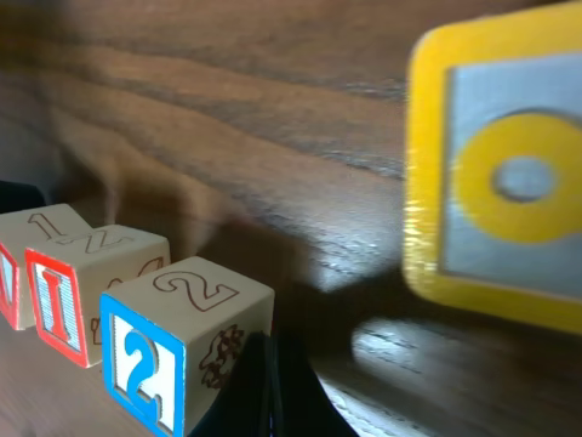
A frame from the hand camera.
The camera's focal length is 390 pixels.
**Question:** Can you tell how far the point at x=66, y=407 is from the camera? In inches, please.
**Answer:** Approx. 7.5 in.

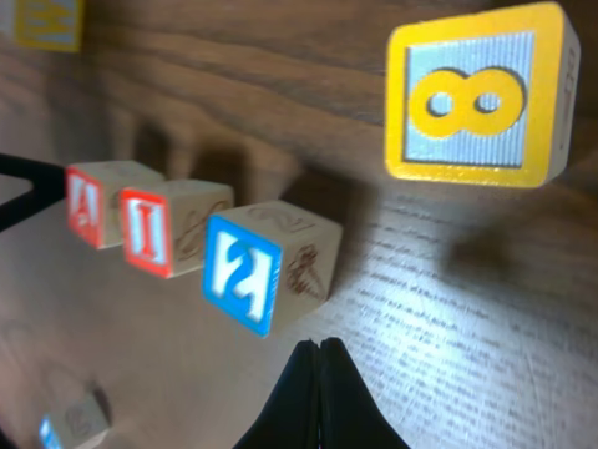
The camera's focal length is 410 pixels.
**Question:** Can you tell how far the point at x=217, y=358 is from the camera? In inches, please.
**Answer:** Approx. 7.3 in.

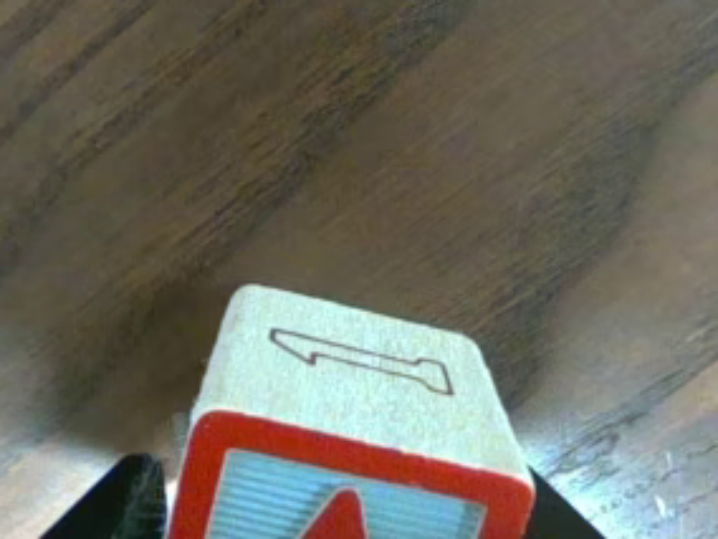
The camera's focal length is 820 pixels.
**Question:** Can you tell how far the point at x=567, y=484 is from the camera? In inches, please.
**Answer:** Approx. 4.2 in.

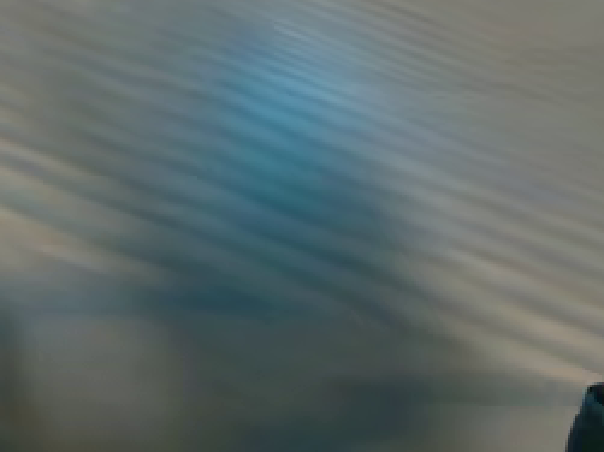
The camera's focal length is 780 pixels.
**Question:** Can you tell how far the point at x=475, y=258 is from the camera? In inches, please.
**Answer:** Approx. 8.5 in.

